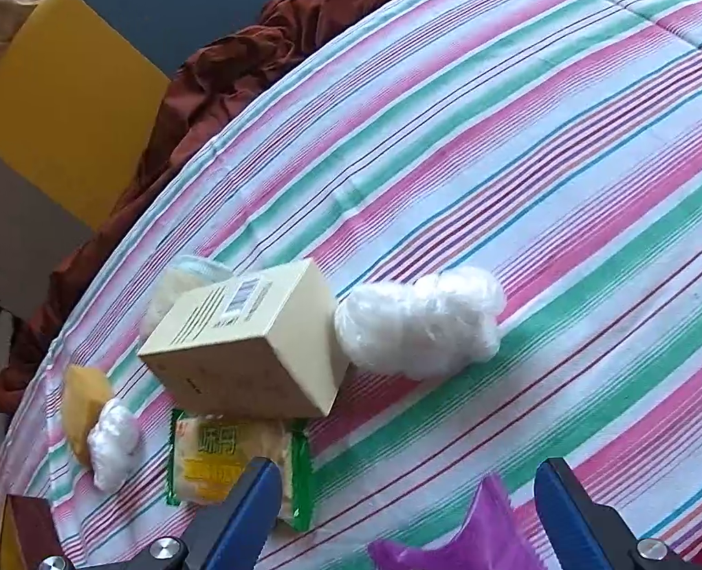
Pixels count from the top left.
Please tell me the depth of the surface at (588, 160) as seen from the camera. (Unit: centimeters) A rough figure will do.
About 19 cm.
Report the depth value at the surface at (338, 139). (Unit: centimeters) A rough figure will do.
About 29 cm.
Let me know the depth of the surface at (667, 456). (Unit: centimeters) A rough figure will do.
About 12 cm.
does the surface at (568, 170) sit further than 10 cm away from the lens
Yep.
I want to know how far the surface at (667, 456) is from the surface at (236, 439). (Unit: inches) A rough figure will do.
About 8 in.
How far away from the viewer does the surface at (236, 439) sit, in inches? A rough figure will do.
About 8 in.
